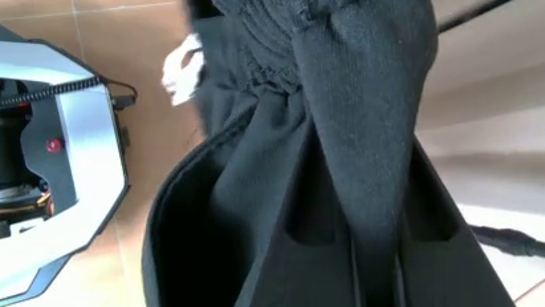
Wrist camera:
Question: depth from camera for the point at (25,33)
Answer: 114.7 cm

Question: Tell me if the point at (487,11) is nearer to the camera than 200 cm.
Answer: yes

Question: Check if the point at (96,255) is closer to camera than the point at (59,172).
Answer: no

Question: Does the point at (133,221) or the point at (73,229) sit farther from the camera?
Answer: the point at (133,221)

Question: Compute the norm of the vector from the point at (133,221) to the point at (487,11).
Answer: 100.5 cm

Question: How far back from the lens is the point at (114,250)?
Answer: 120.5 cm

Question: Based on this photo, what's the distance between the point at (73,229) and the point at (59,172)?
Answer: 12.8 cm

